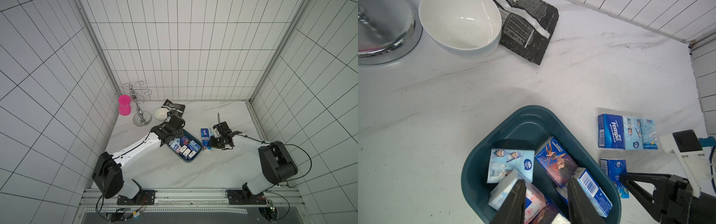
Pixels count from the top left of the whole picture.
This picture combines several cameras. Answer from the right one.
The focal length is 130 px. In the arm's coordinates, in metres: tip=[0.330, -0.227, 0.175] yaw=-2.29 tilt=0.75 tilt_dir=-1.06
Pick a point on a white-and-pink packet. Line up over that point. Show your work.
White-and-pink packet: at (532, 195)
Where the gripper would land: (520, 161)
Offset right in the image ≈ 0.016 m
Offset up in the image ≈ -0.046 m
Image right, in the arm's axes = (cos(yaw), sin(yaw)) = (cos(-2.29), sin(-2.29)) = (-0.659, -0.752)
Image up, in the arm's axes = (-sin(yaw), cos(yaw)) = (0.752, -0.659)
Move = offset right · image right + offset up · image up = 0.016 · (-0.659, -0.752) + (-0.046) · (0.752, -0.659) = (-0.045, 0.018) m
Target = tip + move = (0.330, -0.227) + (-0.045, 0.018) = (0.285, -0.209) m
Length of the move = √((-0.045)² + 0.018²) = 0.048 m
Lined up to begin with (within 0.02 m)? 0.048 ≥ 0.02, so no
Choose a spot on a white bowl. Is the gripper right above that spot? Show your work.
White bowl: at (460, 25)
Where the gripper would land: (520, 161)
Offset right in the image ≈ -0.125 m
Offset up in the image ≈ 0.236 m
Image right, in the arm's axes = (cos(yaw), sin(yaw)) = (cos(-2.29), sin(-2.29)) = (-0.659, -0.752)
Image up, in the arm's axes = (-sin(yaw), cos(yaw)) = (0.752, -0.659)
Move = offset right · image right + offset up · image up = -0.125 · (-0.659, -0.752) + 0.236 · (0.752, -0.659) = (0.260, -0.062) m
Target = tip + move = (0.330, -0.227) + (0.260, -0.062) = (0.590, -0.289) m
Length of the move = √(0.260² + (-0.062)²) = 0.267 m
Lined up (within 0.02 m)? 0.267 ≥ 0.02, so no
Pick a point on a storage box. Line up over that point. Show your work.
Storage box: at (528, 124)
Where the gripper would land: (520, 161)
Offset right in the image ≈ 0.016 m
Offset up in the image ≈ 0.063 m
Image right, in the arm's axes = (cos(yaw), sin(yaw)) = (cos(-2.29), sin(-2.29)) = (-0.659, -0.752)
Image up, in the arm's axes = (-sin(yaw), cos(yaw)) = (0.752, -0.659)
Move = offset right · image right + offset up · image up = 0.016 · (-0.659, -0.752) + 0.063 · (0.752, -0.659) = (0.037, -0.054) m
Target = tip + move = (0.330, -0.227) + (0.037, -0.054) = (0.367, -0.281) m
Length of the move = √(0.037² + (-0.054)²) = 0.065 m
Lined up to begin with (within 0.02 m)? 0.065 ≥ 0.02, so no
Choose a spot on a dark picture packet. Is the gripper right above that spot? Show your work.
Dark picture packet: at (555, 164)
Where the gripper would land: (520, 161)
Offset right in the image ≈ 0.061 m
Offset up in the image ≈ -0.008 m
Image right, in the arm's axes = (cos(yaw), sin(yaw)) = (cos(-2.29), sin(-2.29)) = (-0.659, -0.752)
Image up, in the arm's axes = (-sin(yaw), cos(yaw)) = (0.752, -0.659)
Move = offset right · image right + offset up · image up = 0.061 · (-0.659, -0.752) + (-0.008) · (0.752, -0.659) = (-0.046, -0.041) m
Target = tip + move = (0.330, -0.227) + (-0.046, -0.041) = (0.284, -0.268) m
Length of the move = √((-0.046)² + (-0.041)²) = 0.062 m
Lined up (within 0.02 m)? 0.062 ≥ 0.02, so no
